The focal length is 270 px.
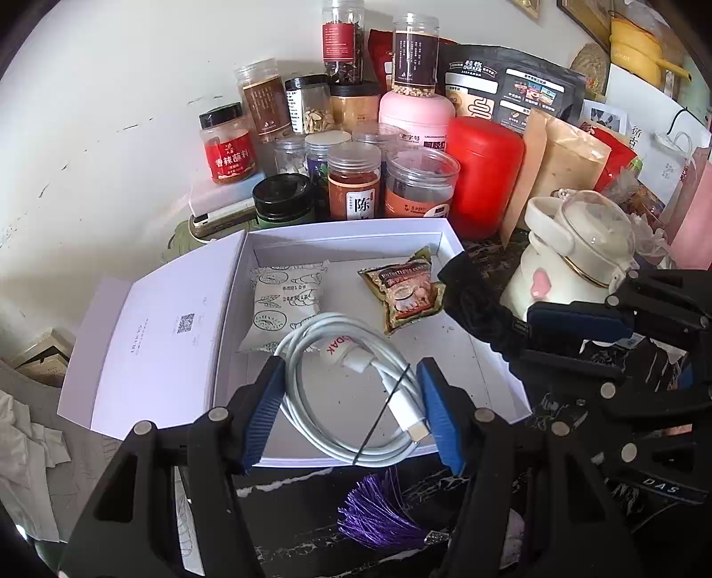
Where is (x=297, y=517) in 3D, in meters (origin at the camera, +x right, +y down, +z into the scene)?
(-0.042, 0.181, 0.153)

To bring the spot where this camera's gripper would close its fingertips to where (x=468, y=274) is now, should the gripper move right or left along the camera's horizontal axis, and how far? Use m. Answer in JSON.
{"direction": "right", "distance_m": 0.056}

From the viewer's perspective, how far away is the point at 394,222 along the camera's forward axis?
0.955 feet

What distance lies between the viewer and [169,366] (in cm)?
18.7

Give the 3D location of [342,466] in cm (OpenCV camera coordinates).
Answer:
(-0.7, 14.4, 18.3)

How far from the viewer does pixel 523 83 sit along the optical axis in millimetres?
243

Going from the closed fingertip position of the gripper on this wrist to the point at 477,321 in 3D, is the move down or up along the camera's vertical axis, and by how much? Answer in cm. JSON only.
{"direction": "up", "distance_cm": 2.0}

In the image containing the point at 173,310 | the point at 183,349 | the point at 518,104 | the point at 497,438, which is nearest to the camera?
the point at 497,438

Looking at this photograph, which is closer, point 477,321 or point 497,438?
point 497,438

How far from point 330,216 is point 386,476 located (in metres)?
0.285

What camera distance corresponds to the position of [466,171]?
0.287 metres

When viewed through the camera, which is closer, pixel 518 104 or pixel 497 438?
pixel 497 438

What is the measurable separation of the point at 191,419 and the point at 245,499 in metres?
0.085

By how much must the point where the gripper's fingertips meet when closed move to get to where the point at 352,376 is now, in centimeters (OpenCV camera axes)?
(0.1, 4.5, 10.2)

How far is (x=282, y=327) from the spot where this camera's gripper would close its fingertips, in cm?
10.6

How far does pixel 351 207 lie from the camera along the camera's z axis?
29.9 centimetres

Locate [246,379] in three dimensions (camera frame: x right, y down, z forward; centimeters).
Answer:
(-9.6, 8.5, 22.5)

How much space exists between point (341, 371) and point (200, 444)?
0.599 feet

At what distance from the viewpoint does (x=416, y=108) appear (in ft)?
0.939

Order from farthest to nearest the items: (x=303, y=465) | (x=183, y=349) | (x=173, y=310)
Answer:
(x=173, y=310)
(x=183, y=349)
(x=303, y=465)

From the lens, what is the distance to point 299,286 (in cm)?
24.6

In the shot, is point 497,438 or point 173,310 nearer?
point 497,438

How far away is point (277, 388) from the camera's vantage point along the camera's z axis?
0.332ft

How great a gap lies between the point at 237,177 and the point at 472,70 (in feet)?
1.244

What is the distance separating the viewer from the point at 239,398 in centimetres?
8.6

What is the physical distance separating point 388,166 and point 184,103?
12.02 inches

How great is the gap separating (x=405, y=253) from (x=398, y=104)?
0.198 meters
